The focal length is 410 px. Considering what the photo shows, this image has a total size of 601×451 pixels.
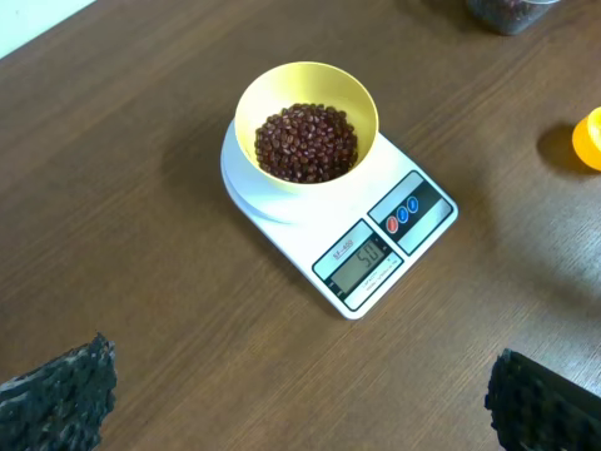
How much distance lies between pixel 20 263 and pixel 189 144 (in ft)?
0.65

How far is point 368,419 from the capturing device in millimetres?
341

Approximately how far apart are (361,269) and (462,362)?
12.1 centimetres

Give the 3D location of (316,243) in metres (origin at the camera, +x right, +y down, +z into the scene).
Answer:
(0.014, 0.016, 0.368)

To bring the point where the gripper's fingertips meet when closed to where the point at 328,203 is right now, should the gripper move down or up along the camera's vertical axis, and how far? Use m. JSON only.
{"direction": "up", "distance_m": 0.054}

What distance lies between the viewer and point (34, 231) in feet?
1.32

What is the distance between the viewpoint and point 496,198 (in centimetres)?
40.7

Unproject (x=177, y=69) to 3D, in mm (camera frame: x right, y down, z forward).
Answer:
(-141, -178, 465)

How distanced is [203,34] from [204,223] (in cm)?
23.9

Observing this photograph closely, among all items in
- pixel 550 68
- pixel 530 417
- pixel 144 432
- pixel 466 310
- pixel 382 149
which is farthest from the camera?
pixel 550 68

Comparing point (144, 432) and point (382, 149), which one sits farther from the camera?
point (382, 149)

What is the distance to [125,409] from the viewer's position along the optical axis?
34.6cm

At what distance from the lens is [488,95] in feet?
1.47

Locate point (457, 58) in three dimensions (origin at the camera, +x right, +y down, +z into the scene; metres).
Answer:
(0.183, -0.195, 0.467)

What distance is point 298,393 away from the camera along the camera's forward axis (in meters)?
0.35

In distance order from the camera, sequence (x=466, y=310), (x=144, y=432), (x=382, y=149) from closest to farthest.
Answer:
1. (x=144, y=432)
2. (x=466, y=310)
3. (x=382, y=149)

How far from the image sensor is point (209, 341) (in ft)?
1.20

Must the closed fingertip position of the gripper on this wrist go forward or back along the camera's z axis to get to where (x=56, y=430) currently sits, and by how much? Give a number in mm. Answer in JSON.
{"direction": "back", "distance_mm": 18}

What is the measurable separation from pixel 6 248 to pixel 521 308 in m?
0.49

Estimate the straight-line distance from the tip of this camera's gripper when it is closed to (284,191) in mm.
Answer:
259

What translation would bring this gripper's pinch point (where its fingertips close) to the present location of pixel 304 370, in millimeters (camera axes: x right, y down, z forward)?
(3, 93, 260)

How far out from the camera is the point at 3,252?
39.5 centimetres

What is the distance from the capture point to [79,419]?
3.27 inches

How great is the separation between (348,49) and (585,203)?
305 mm

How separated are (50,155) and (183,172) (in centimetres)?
14.3

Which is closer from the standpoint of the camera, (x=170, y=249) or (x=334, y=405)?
(x=334, y=405)

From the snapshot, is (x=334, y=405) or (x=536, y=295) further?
(x=536, y=295)
